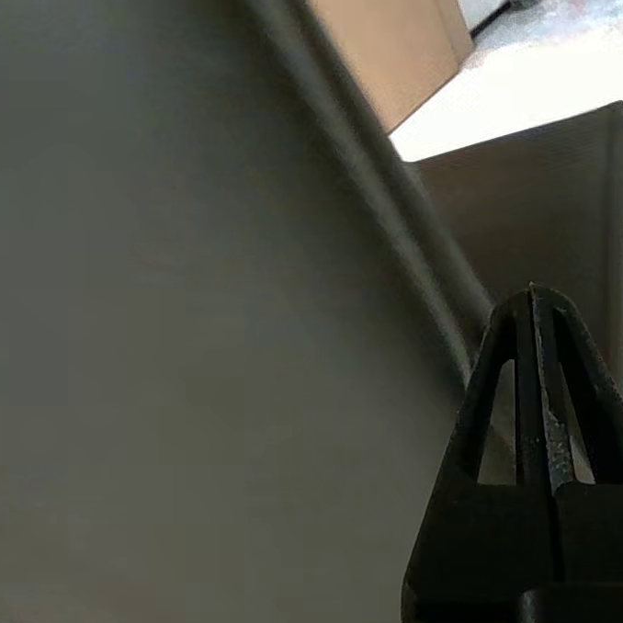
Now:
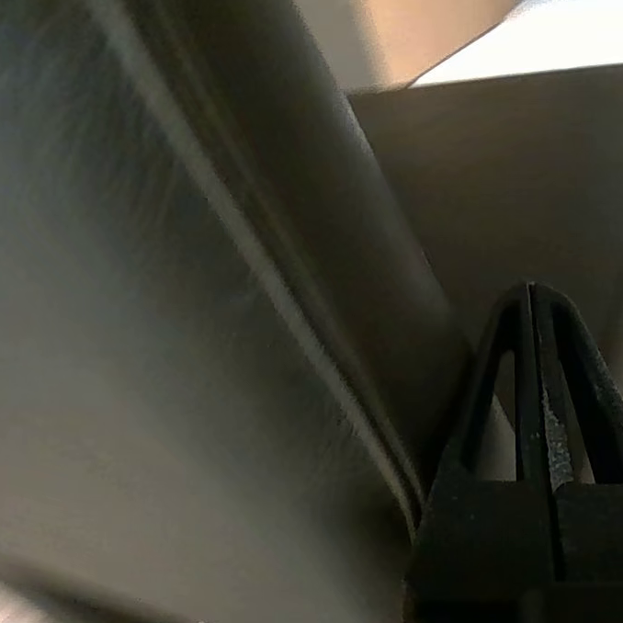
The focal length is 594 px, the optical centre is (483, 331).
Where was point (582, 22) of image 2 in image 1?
[533, 60]
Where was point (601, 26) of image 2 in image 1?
[552, 61]
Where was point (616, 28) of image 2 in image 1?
[566, 61]
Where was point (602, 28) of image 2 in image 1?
[553, 64]
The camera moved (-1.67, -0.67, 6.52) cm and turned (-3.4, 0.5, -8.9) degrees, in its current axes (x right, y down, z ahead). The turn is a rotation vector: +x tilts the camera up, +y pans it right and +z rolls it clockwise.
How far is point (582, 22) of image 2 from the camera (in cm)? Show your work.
Same point in image 1: (533, 60)
Lens distortion: small
With the camera's turn undone = (533, 60) rotated by (3.4, -0.5, 8.9) degrees = (574, 28)
Shift in x = 574 - 582 = -8 px, too small to triangulate
Depth ≈ 218.4 cm
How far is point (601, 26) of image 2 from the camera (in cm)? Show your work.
Same point in image 1: (552, 61)
Lens distortion: small
With the camera's turn undone = (552, 61) rotated by (3.4, -0.5, 8.9) degrees = (594, 32)
Shift in x = 594 - 601 = -7 px, too small to triangulate
Depth ≈ 209.8 cm
